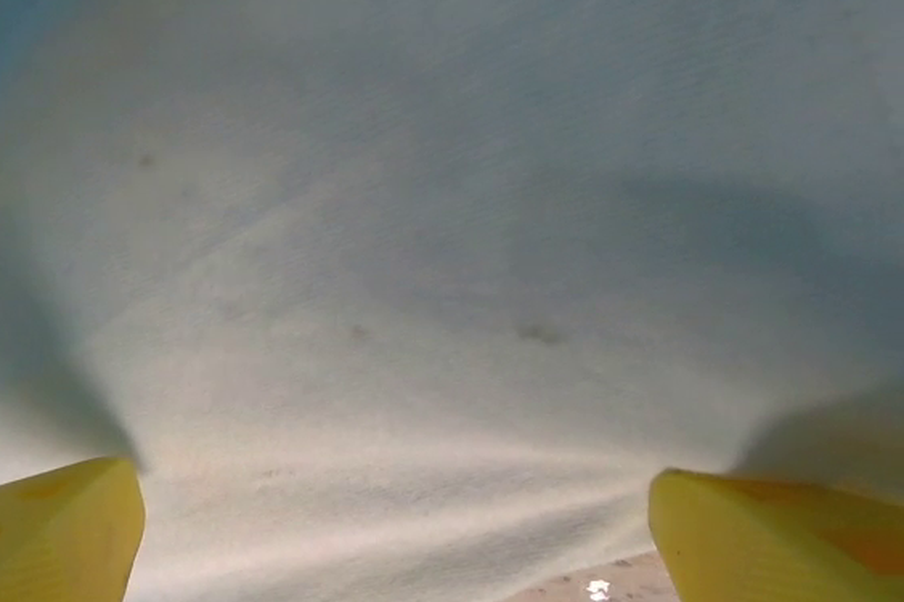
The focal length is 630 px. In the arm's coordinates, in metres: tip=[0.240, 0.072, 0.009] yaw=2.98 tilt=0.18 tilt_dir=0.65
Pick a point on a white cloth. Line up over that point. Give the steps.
White cloth: pixel (442, 201)
Going straight down, the gripper lands at: (403, 476)
Gap right in the picture ≈ 0.005 m
Gap up in the picture ≈ 0.048 m
Picture right, in the arm's axes = (cos(yaw), sin(yaw)) = (cos(2.98), sin(2.98)) = (-0.987, 0.161)
Picture up, in the arm's axes = (-sin(yaw), cos(yaw)) = (-0.161, -0.987)
Move = gap right × picture right + gap up × picture up = 0.005 × (-0.987, 0.161) + 0.048 × (-0.161, -0.987) = (-0.013, -0.047) m
Goal = tip + move = (0.240, 0.072) + (-0.013, -0.047) = (0.227, 0.025) m
Distance to move = √((-0.013)² + (-0.047)²) = 0.049 m
Lined up to begin with (within 0.02 m)? 0.049 ≥ 0.02, so no
